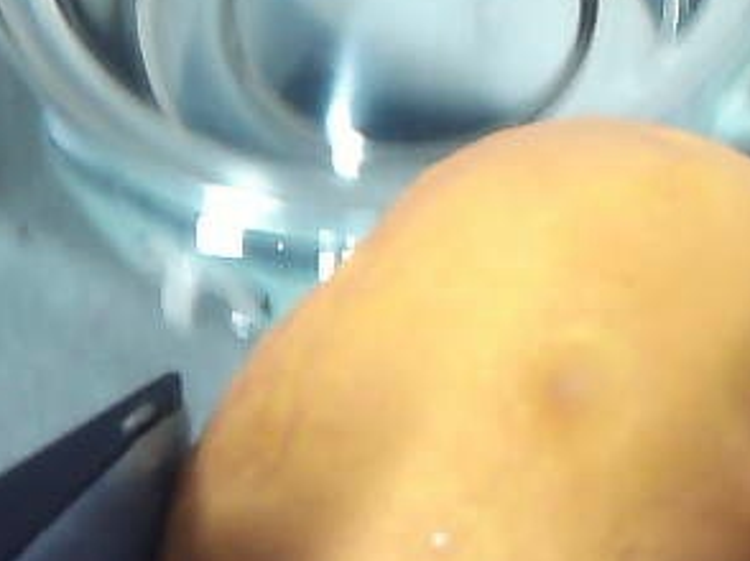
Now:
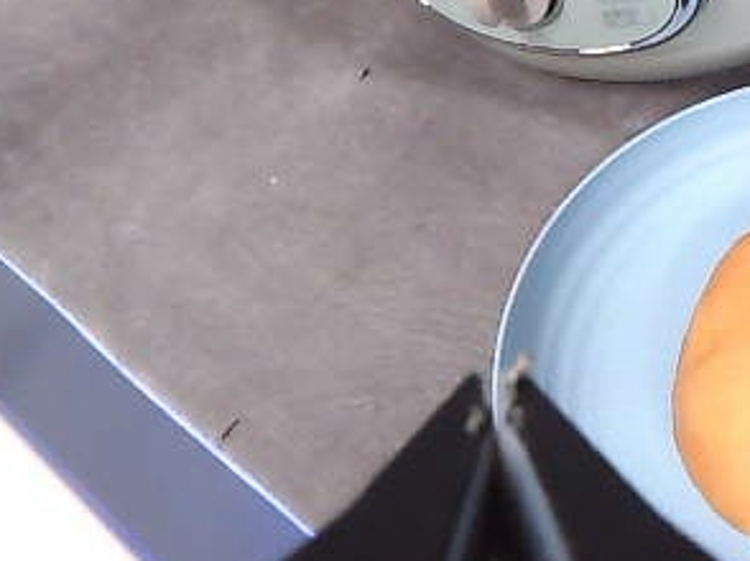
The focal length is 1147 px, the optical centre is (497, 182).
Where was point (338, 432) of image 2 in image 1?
out of view
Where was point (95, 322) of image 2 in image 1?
out of view
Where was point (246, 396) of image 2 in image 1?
out of view
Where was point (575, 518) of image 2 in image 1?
on the gripper
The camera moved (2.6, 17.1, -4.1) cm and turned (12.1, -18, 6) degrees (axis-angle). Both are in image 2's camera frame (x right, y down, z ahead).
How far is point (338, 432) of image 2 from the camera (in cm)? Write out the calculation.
In image 1: out of view, so can't triangulate
Depth ~ 40.2 cm
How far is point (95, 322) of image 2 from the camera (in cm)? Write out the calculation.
In image 1: out of view, so can't triangulate
Depth ~ 46.5 cm
